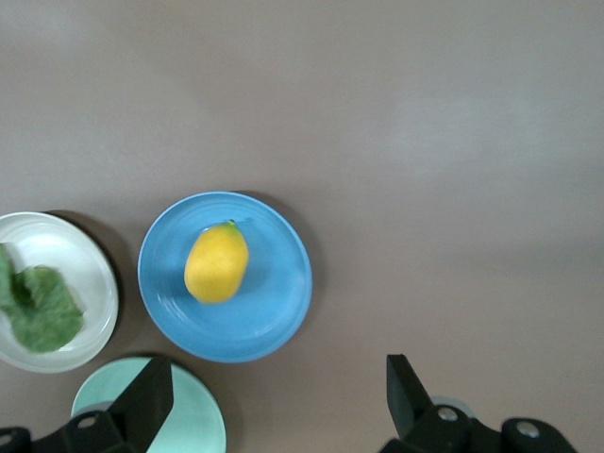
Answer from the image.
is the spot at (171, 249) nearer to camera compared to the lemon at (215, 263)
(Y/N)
N.
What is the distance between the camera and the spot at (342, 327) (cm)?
The distance between the lens and the spot at (342, 327) is 43.0 centimetres.
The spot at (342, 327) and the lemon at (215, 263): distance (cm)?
Measured point to point, the spot at (342, 327) and the lemon at (215, 263) are 17.0 centimetres apart.
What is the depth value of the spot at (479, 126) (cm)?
The spot at (479, 126) lies at roughly 38.2 centimetres from the camera.
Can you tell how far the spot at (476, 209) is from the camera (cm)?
The spot at (476, 209) has a depth from the camera of 39.5 centimetres.
